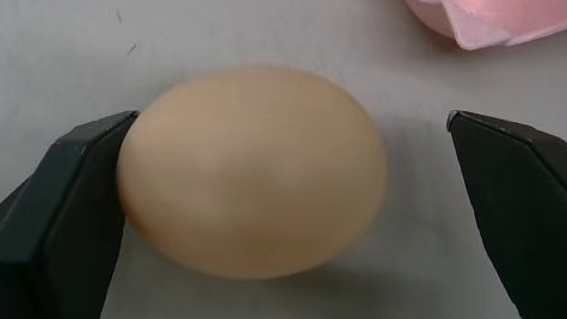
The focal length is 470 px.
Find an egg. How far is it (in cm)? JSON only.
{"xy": [252, 167], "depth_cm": 7.4}
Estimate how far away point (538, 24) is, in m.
0.122
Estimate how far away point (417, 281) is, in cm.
9.5
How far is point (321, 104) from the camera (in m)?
0.082
